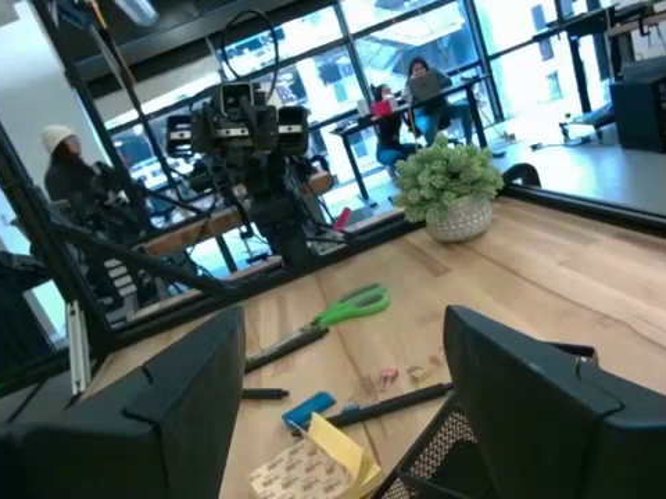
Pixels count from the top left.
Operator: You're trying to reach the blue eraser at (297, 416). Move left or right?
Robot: left
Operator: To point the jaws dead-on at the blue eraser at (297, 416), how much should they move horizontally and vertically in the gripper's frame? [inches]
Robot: 0.9 left; 8.9 down
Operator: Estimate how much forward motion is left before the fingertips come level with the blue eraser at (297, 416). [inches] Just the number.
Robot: 8.9
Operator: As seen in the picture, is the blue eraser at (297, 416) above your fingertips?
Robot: no
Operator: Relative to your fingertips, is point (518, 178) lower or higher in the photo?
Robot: higher
